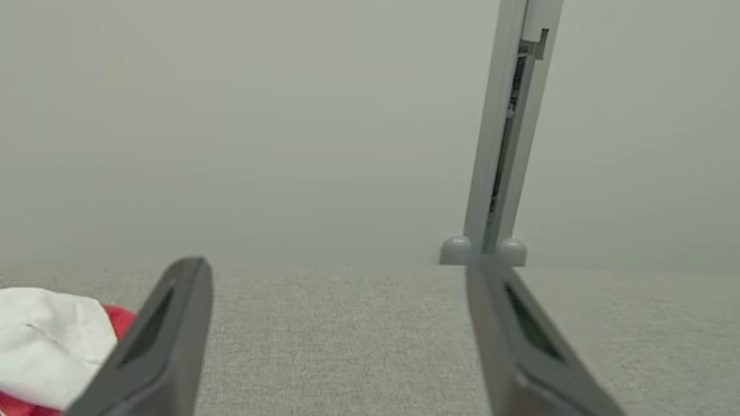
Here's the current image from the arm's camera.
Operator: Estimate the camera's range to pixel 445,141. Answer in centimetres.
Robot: Around 74.6 cm.
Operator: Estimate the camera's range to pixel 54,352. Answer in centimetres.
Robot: Around 26.4 cm.
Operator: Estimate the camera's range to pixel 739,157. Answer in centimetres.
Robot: Around 78.6 cm.
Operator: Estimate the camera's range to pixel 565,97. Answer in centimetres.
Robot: Around 73.6 cm.
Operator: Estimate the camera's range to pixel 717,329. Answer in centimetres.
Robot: Around 40.5 cm.
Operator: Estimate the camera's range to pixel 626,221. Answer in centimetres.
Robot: Around 81.2 cm.
